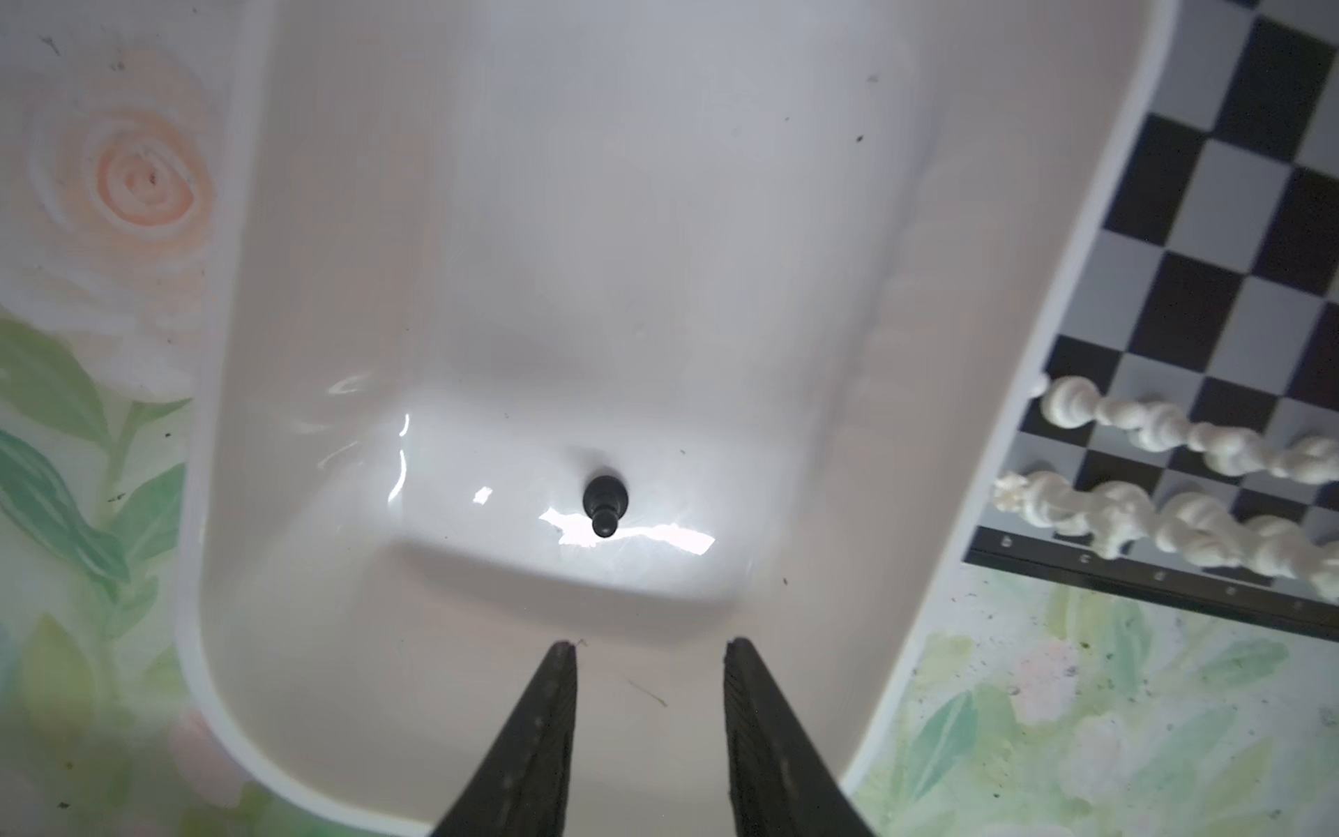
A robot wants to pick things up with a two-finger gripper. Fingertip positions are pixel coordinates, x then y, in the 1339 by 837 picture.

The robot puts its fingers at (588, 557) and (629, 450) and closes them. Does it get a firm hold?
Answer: Yes

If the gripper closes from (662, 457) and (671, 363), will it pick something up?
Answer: No

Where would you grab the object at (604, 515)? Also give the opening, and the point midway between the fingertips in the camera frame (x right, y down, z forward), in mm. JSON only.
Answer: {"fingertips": [[598, 545], [614, 458]], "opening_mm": 30, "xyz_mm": [-16, 32, 161]}

